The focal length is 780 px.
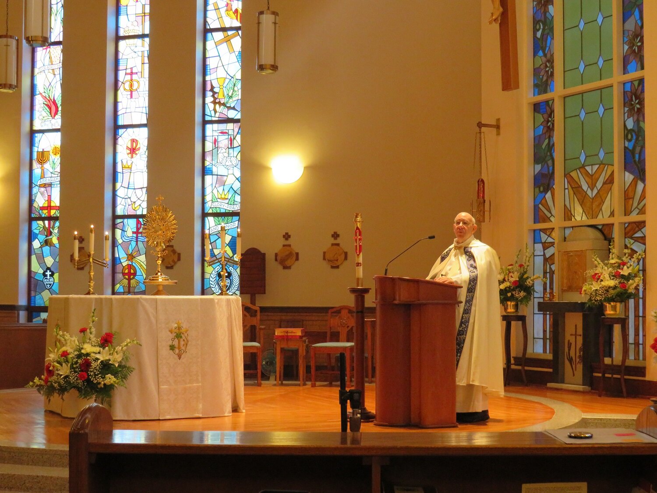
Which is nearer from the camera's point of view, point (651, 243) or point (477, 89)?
point (651, 243)

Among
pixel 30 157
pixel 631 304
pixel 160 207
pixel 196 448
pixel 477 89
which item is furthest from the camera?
pixel 30 157

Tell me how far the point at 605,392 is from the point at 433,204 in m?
3.05

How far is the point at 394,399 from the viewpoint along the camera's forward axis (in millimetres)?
5027

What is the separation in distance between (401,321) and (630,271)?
321cm

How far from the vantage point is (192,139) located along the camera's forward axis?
34.1ft

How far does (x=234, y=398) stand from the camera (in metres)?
6.13

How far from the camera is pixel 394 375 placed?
5027 millimetres

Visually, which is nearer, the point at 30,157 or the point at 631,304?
the point at 631,304

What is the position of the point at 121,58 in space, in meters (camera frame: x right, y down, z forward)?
(-2.92, -2.64, 11.03)

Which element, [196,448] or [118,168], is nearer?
[196,448]

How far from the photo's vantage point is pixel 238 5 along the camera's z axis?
34.7 feet

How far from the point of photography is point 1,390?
7957 mm

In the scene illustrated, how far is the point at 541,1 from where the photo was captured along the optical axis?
8750 mm

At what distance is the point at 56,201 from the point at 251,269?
3224mm

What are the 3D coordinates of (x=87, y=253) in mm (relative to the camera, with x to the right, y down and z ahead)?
(-1939, 60, 6301)

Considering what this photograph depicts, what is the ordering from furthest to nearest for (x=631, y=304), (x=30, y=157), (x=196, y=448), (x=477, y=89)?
1. (x=30, y=157)
2. (x=477, y=89)
3. (x=631, y=304)
4. (x=196, y=448)

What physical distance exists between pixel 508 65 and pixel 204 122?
461 cm

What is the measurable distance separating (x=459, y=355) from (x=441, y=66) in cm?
504

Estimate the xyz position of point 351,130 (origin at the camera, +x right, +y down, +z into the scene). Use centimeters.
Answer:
(28, -145, 980)

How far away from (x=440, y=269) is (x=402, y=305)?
2.54ft

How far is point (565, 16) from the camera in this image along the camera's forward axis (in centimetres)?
847

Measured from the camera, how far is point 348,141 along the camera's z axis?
32.1ft
